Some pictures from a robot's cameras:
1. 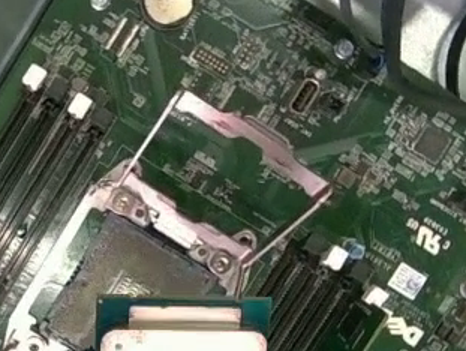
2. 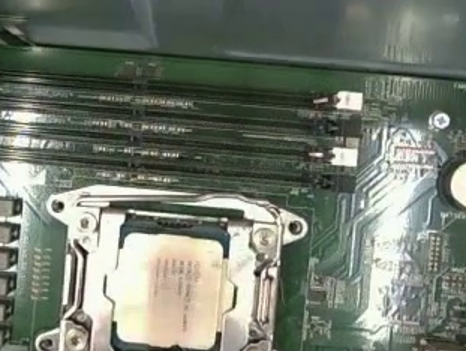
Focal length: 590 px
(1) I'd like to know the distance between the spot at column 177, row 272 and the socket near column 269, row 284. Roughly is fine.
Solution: 4 cm
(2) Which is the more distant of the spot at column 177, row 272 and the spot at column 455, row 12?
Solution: the spot at column 177, row 272
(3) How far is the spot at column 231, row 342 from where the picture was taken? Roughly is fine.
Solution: 24 cm
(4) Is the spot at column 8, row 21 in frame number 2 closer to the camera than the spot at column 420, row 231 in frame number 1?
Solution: yes
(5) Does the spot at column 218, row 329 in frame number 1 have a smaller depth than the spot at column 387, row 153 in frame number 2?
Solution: yes
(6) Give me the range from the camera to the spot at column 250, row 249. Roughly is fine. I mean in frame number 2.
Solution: 24 cm
